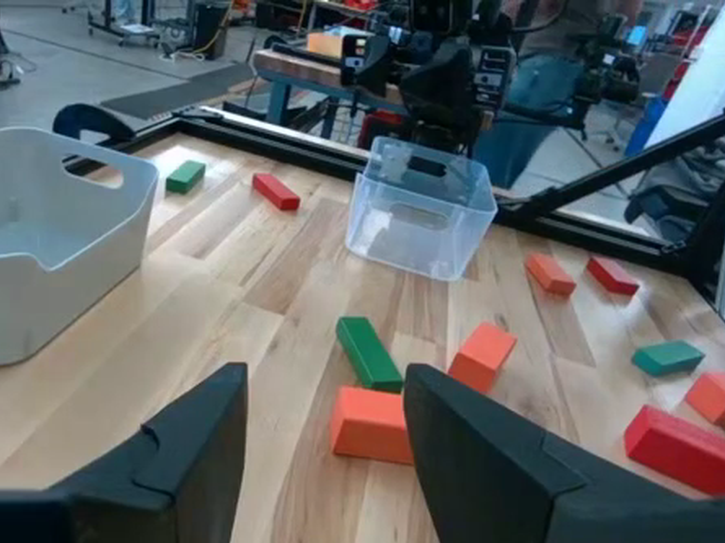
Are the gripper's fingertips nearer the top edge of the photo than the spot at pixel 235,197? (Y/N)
N.
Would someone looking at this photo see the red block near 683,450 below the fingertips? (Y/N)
Y.
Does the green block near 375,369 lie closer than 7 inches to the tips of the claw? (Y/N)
N
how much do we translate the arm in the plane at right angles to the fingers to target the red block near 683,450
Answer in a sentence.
To line the gripper up with the red block near 683,450, it should move 9.8 inches right and 6.1 inches down.
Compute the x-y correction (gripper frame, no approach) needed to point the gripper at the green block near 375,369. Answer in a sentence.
The sideways and vertical offset from the gripper's axis to the green block near 375,369 is 2.0 inches right and 4.5 inches down.
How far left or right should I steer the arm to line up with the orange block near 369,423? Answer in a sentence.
Compared with the fingertips, the orange block near 369,423 sits off to the side by 1.4 inches right.
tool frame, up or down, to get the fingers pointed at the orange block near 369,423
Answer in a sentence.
In the end effector's frame, pointing straight at the orange block near 369,423 requires the gripper to move down.
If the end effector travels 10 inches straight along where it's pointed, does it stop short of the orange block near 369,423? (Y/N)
N
